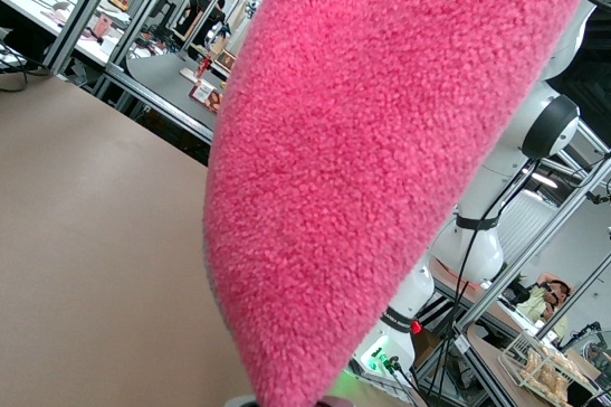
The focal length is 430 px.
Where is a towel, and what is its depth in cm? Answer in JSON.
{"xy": [390, 58], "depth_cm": 12.4}
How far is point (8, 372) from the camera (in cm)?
44.4
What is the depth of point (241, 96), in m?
0.136
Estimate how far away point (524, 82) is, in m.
0.123
